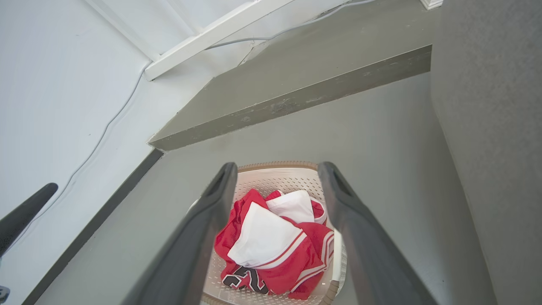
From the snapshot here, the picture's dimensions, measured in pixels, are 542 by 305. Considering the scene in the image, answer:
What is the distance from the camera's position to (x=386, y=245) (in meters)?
0.065

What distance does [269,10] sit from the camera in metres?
0.496

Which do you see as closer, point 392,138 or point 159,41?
point 392,138

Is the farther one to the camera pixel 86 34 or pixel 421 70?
pixel 86 34

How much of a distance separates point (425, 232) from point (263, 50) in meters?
0.679

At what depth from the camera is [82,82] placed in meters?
0.605

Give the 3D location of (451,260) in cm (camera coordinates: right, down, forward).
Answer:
(26.0, 15.6, 28.9)

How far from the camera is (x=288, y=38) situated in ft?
2.244

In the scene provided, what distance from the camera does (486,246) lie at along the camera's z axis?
20.4 cm

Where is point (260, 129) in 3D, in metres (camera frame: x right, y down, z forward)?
(-0.029, -0.071, 0.634)

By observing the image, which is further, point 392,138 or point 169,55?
point 169,55

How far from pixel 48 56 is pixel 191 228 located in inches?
31.36

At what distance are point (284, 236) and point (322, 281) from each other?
0.093 meters

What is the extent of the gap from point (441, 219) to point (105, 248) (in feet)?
3.249

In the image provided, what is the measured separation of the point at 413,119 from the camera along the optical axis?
1.374ft

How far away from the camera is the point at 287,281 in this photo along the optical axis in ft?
1.130

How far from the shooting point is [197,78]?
0.797m
